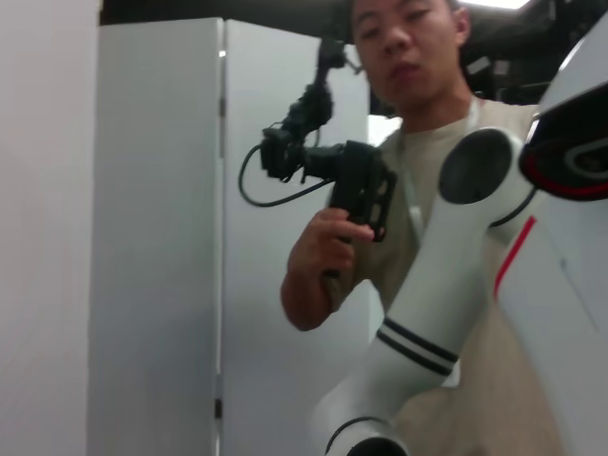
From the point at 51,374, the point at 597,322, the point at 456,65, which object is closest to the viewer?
the point at 597,322

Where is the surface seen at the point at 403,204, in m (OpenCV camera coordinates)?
(0.152, -0.036, 0.919)

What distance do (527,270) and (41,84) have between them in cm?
63.7

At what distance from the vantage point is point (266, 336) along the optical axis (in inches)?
51.93

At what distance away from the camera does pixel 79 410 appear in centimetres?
75.1

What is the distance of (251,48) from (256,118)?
0.162m

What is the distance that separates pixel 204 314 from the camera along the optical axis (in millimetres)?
1295

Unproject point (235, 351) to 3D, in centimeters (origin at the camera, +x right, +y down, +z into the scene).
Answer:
(-14.7, 26.7, 129.8)

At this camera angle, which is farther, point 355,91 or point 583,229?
point 355,91

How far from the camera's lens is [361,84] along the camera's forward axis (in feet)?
4.715

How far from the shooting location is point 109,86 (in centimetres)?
138.3

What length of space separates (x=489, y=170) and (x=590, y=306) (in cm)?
19.0

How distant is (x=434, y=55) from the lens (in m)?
0.870

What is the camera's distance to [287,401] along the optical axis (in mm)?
1319

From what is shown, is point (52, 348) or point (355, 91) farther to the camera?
point (355, 91)

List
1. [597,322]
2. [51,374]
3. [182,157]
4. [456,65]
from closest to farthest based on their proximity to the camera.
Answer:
[597,322] < [51,374] < [456,65] < [182,157]

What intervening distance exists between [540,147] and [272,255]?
1062 millimetres

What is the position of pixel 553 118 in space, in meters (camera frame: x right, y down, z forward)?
(0.120, -0.053, 0.295)

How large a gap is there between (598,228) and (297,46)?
1.180 meters

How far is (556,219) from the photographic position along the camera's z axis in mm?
367

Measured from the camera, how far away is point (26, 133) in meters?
0.752

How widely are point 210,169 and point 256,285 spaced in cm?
27.5

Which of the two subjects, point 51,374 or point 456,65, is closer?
point 51,374
